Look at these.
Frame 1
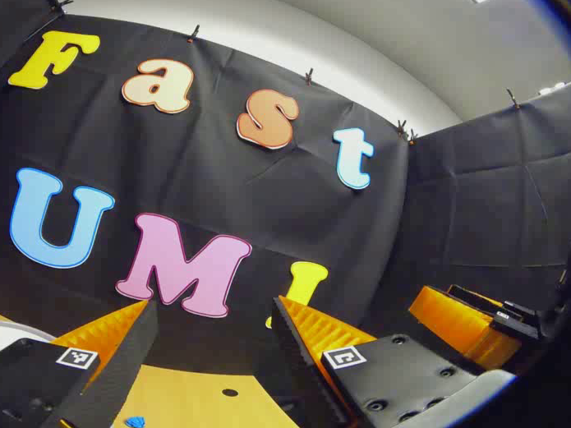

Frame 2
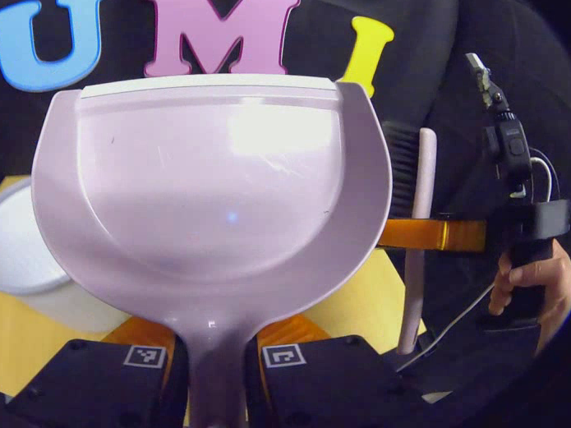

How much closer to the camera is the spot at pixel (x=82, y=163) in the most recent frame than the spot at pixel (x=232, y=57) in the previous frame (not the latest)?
59.2cm.
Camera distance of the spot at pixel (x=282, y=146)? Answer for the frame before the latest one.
73.2cm.
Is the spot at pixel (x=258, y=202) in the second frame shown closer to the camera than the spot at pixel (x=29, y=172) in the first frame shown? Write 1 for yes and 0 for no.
1
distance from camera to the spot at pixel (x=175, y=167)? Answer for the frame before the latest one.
60.3cm.
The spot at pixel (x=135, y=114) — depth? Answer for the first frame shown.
55.6cm.
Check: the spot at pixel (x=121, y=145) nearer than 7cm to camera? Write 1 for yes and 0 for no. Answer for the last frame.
0
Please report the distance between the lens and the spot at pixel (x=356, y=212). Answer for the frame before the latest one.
83.7cm.
